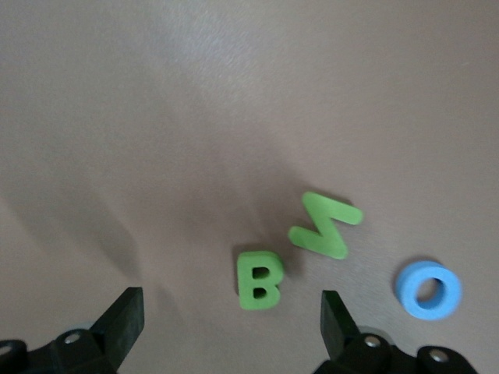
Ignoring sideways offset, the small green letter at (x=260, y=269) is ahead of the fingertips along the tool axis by 0.2 inches.
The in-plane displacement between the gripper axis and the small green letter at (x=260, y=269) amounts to 0.6 inches right and 0.7 inches up.
